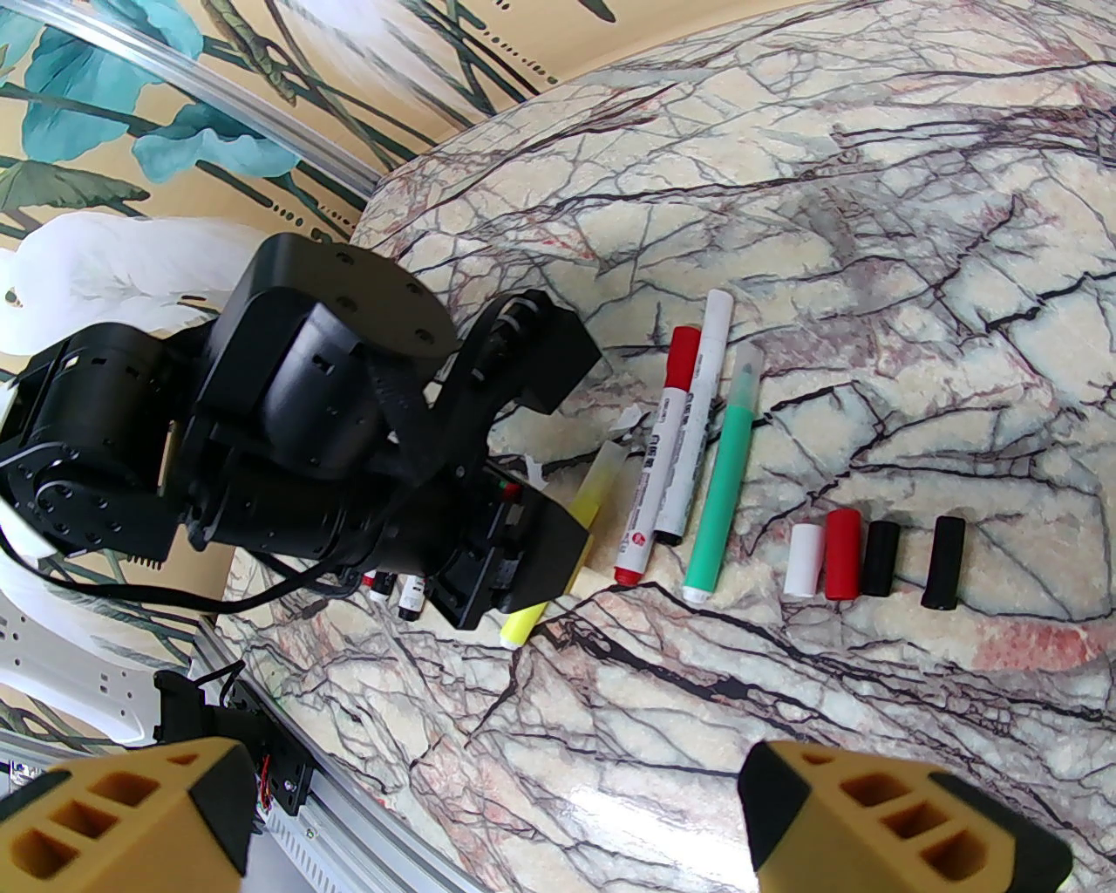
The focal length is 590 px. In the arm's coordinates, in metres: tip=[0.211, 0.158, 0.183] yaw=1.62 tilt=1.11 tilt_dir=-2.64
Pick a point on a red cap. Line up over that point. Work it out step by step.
Red cap: at (687, 336)
Going straight down, the gripper lands at: (795, 702)
Gap right in the image ≈ -0.024 m
Gap up in the image ≈ 0.198 m
Image right, in the arm's axes = (cos(yaw), sin(yaw)) = (cos(1.62), sin(1.62)) = (-0.049, 0.999)
Image up, in the arm's axes = (-sin(yaw), cos(yaw)) = (-0.999, -0.049)
Move = gap right * image right + gap up * image up = -0.024 * (-0.049, 0.999) + 0.198 * (-0.999, -0.049) = (-0.197, -0.034) m
New position = tip + move = (0.211, 0.158) + (-0.197, -0.034) = (0.014, 0.124) m
Distance to move = sqrt((-0.197)^2 + (-0.034)^2) = 0.200 m
Lined up before the move (within 0.02 m)? 0.200 >= 0.02, so no
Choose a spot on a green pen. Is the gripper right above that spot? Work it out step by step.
Green pen: at (703, 572)
Going straight down, the gripper lands at: (795, 702)
Gap right in the image ≈ -0.037 m
Gap up in the image ≈ 0.068 m
Image right, in the arm's axes = (cos(yaw), sin(yaw)) = (cos(1.62), sin(1.62)) = (-0.049, 0.999)
Image up, in the arm's axes = (-sin(yaw), cos(yaw)) = (-0.999, -0.049)
Move = gap right * image right + gap up * image up = -0.037 * (-0.049, 0.999) + 0.068 * (-0.999, -0.049) = (-0.066, -0.040) m
New position = tip + move = (0.211, 0.158) + (-0.066, -0.040) = (0.145, 0.118) m
Distance to move = sqrt((-0.066)^2 + (-0.040)^2) = 0.077 m
Lined up (within 0.02 m)? 0.077 >= 0.02, so no
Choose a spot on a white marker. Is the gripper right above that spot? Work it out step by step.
White marker: at (718, 305)
Going straight down, the gripper lands at: (795, 702)
Gap right in the image ≈ -0.002 m
Gap up in the image ≈ 0.209 m
Image right, in the arm's axes = (cos(yaw), sin(yaw)) = (cos(1.62), sin(1.62)) = (-0.049, 0.999)
Image up, in the arm's axes = (-sin(yaw), cos(yaw)) = (-0.999, -0.049)
Move = gap right * image right + gap up * image up = -0.002 * (-0.049, 0.999) + 0.209 * (-0.999, -0.049) = (-0.209, -0.012) m
New position = tip + move = (0.211, 0.158) + (-0.209, -0.012) = (0.002, 0.146) m
Distance to move = sqrt((-0.209)^2 + (-0.012)^2) = 0.209 m
Lined up (within 0.02 m)? 0.209 >= 0.02, so no
